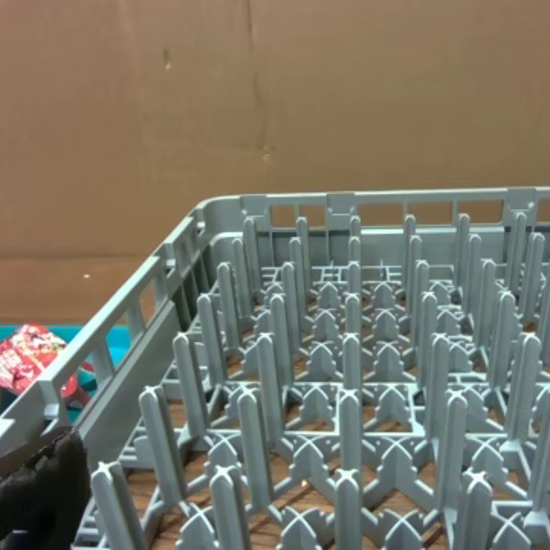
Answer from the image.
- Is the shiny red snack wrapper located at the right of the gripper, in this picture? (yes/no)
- no
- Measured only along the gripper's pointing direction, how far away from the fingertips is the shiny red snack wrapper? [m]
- 0.267m.
